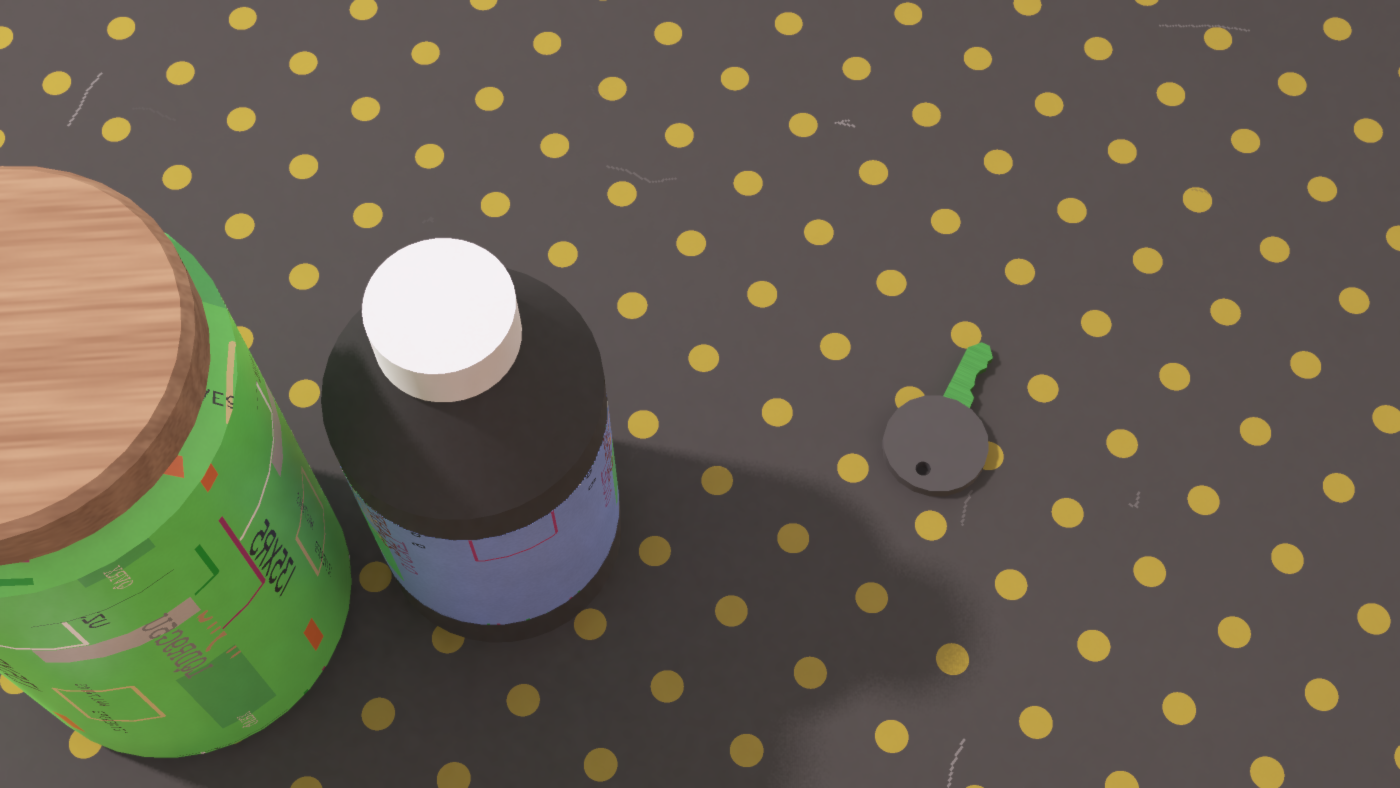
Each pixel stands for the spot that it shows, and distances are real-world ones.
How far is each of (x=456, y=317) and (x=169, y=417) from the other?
5.9cm

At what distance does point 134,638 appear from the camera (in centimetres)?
35.3

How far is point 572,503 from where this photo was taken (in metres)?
0.39

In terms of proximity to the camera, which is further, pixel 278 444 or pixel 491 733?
pixel 491 733

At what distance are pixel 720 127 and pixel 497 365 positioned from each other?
0.601 feet

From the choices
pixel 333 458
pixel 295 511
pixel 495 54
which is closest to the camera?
pixel 295 511

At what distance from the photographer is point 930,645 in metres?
0.45

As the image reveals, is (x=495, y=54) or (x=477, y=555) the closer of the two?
(x=477, y=555)

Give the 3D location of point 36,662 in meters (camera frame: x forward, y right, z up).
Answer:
(0.356, -0.133, -0.054)

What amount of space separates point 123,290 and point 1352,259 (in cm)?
33.3

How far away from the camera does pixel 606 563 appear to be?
0.44 m

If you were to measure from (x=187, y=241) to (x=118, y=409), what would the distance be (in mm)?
193

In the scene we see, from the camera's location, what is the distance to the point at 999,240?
49.6 cm

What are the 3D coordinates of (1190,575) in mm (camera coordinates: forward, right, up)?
(454, 125, -46)

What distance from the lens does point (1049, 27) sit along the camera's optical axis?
1.727 ft

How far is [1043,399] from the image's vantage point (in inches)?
18.70

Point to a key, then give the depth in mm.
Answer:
(940, 434), 467 mm

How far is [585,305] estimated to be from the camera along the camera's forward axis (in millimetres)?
487
